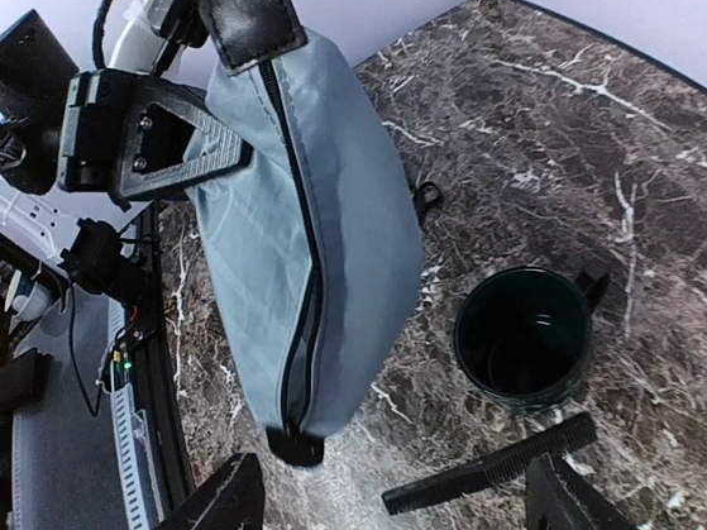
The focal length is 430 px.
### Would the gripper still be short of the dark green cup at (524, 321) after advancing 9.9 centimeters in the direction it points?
Yes.

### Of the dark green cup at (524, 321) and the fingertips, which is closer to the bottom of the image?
The fingertips.

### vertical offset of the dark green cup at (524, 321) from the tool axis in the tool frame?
Down by 9.9 centimeters.

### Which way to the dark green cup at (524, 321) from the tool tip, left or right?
Right.

